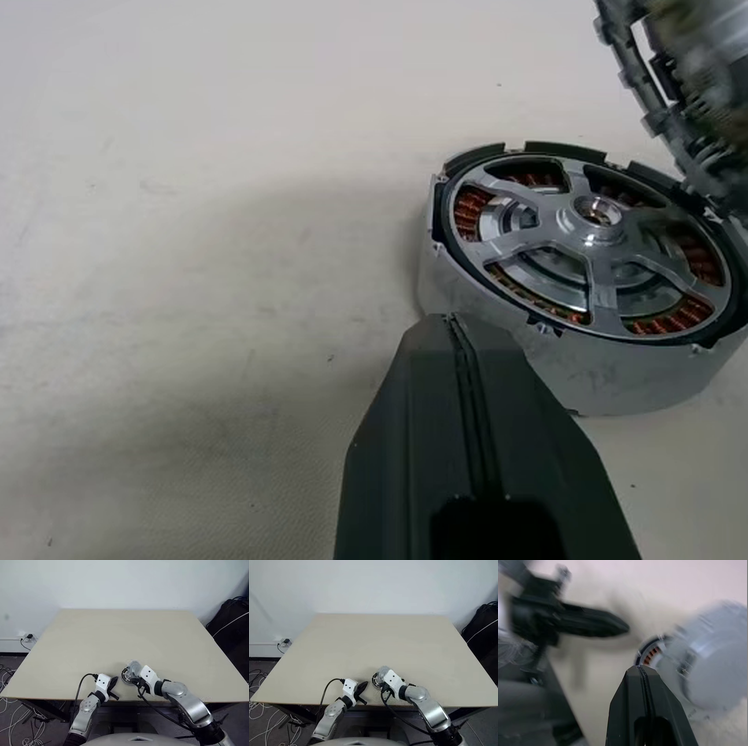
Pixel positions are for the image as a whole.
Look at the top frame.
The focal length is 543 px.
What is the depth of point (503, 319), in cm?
11.9
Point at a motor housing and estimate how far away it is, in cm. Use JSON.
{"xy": [588, 374], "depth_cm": 12.2}
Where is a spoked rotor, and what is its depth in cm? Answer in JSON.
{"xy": [596, 242], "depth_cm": 13.8}
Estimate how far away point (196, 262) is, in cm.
16.3
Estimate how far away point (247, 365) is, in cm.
13.9
